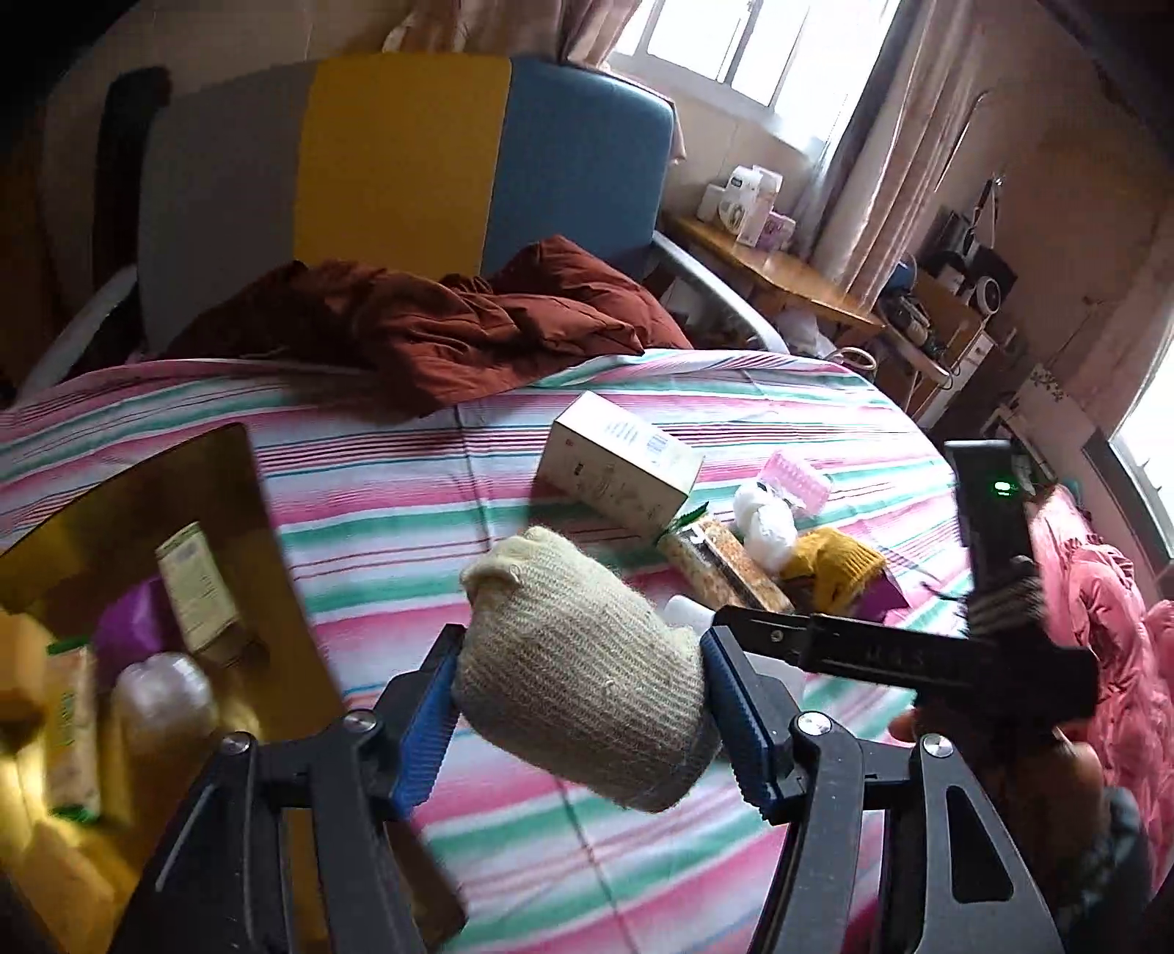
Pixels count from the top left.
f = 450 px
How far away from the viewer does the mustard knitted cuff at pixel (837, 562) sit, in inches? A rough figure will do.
11 inches
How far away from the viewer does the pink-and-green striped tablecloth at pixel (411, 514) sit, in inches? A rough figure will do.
11 inches
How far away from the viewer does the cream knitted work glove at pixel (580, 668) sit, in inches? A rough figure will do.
4 inches
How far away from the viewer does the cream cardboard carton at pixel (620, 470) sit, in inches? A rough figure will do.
11 inches
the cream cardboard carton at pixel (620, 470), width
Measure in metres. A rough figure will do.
0.10 metres
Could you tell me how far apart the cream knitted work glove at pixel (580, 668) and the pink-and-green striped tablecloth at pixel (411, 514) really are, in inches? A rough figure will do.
8 inches
